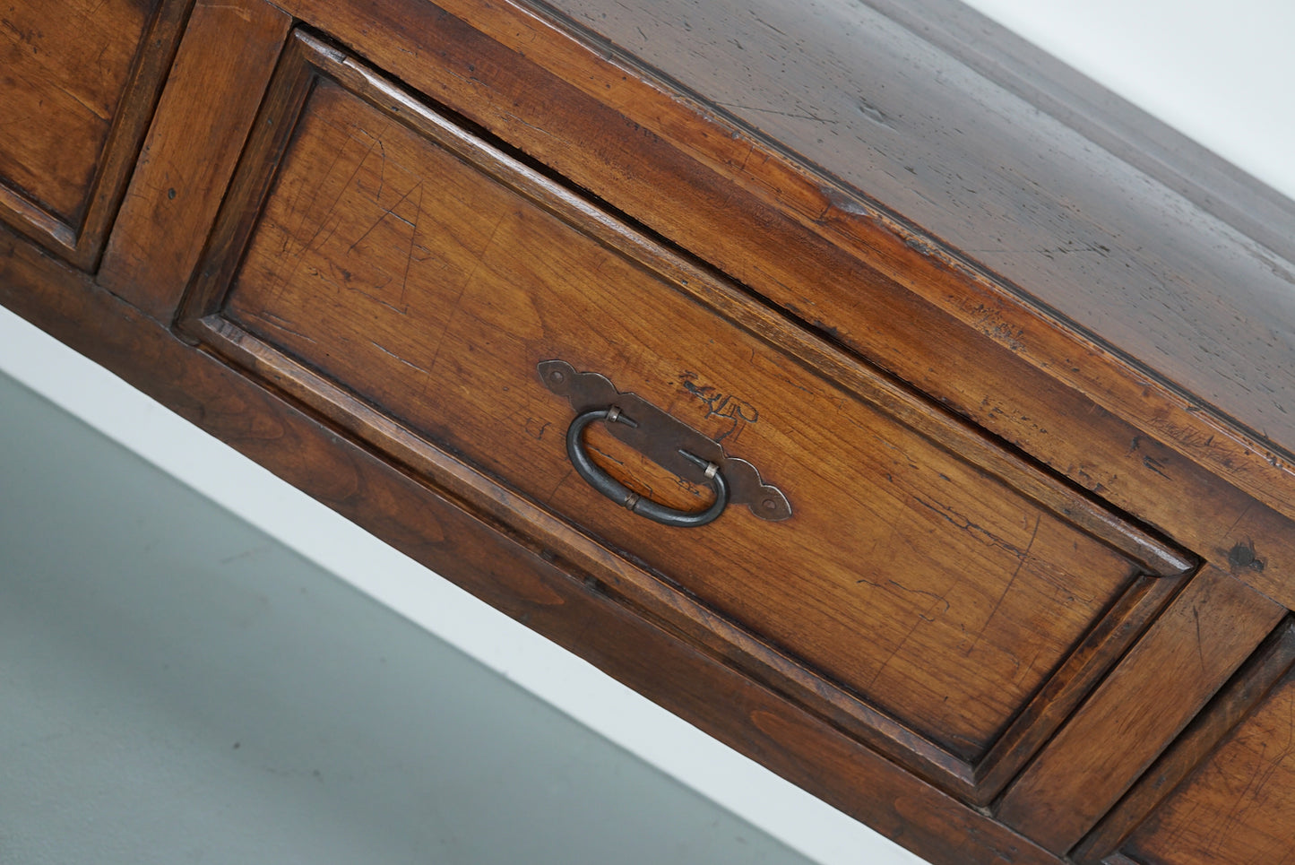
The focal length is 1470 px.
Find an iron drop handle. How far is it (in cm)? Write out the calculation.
Location: (629, 494)
Opposite edges: (567, 438), (718, 515)
Size in the image = sqrt((718 - 567)^2 + (515 - 438)^2) = 169 px
True size: about 8.5 cm
Depth = focal length * true size / size in the image = 1470 * 8.5 / 169 = 73.9 cm
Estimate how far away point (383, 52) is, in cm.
69.2
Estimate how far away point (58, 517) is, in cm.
99.2
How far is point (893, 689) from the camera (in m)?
0.764
